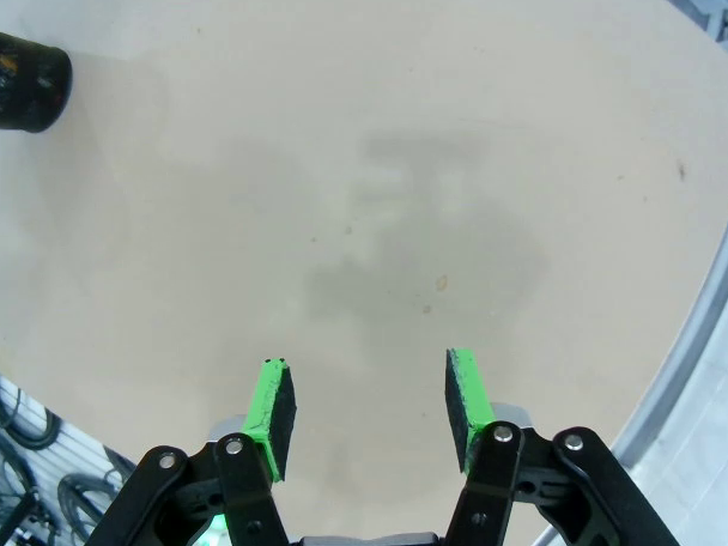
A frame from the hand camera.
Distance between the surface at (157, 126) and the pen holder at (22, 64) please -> 12.9cm.
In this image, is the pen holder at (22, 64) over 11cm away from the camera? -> Yes.
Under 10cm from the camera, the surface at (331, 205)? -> No.
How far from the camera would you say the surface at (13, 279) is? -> 32.3cm.
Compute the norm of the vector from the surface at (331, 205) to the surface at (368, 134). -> 5.6cm.
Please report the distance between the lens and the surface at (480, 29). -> 27.3cm.
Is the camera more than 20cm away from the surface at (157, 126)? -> Yes.
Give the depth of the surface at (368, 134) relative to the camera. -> 29.3cm.
